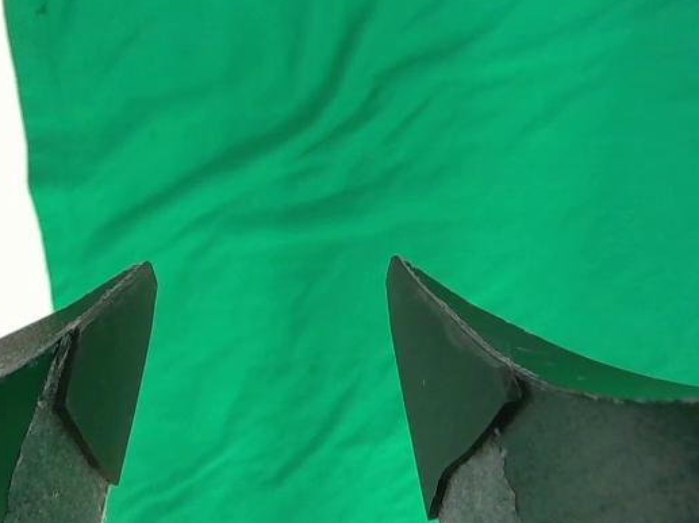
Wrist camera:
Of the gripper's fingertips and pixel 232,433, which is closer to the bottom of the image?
pixel 232,433
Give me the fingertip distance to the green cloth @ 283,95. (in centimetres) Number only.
16.3
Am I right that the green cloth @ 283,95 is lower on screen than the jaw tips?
no
